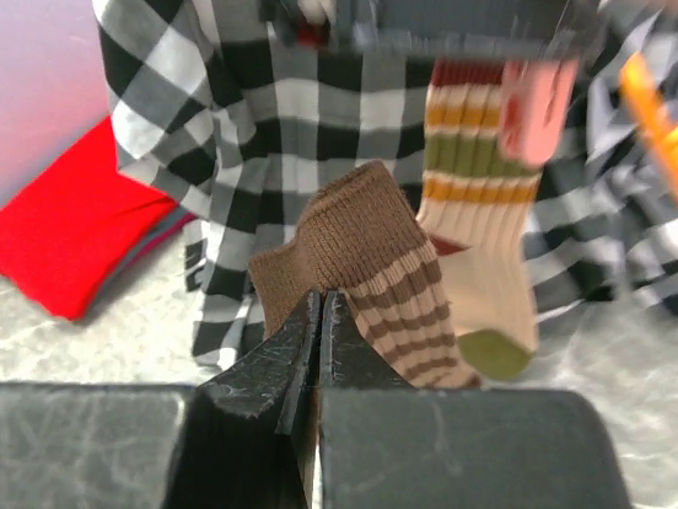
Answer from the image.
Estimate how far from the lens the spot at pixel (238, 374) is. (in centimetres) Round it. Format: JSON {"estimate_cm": 8}
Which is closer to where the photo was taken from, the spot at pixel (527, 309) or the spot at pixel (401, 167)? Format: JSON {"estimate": "spot at pixel (527, 309)"}
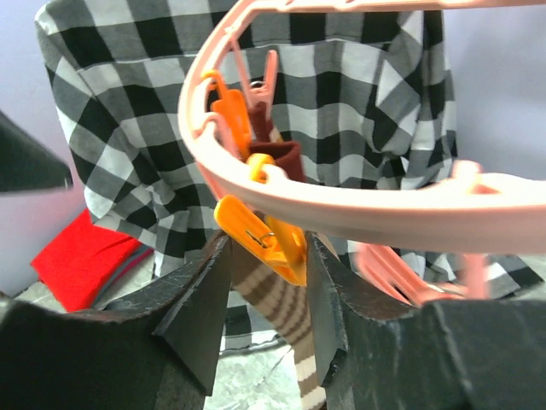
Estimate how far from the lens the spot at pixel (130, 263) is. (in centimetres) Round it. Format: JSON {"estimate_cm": 62}
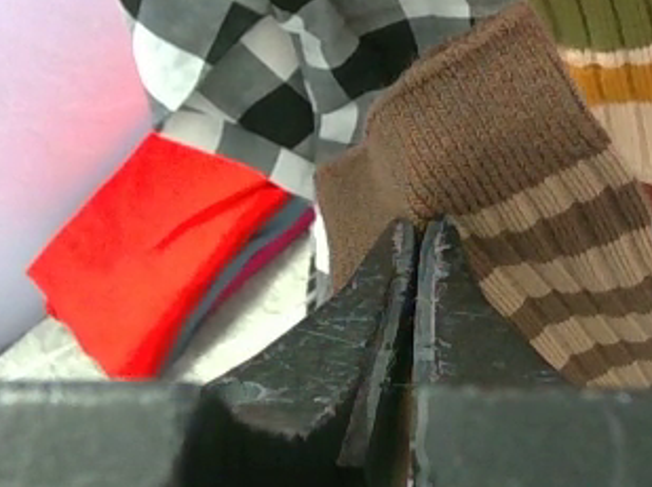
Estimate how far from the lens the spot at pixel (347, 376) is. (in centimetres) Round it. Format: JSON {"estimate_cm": 8}
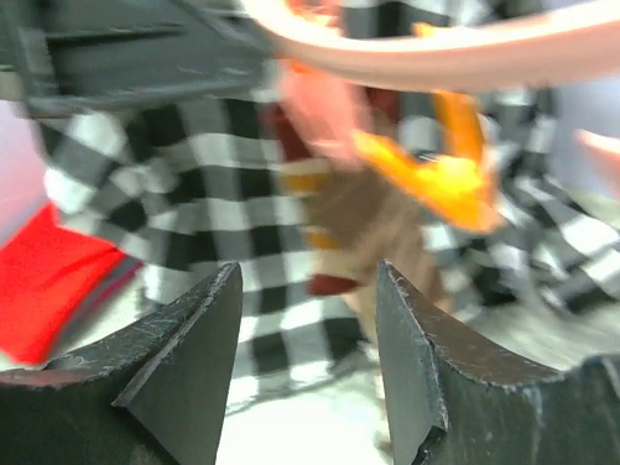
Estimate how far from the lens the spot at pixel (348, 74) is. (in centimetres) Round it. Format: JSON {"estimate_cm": 14}
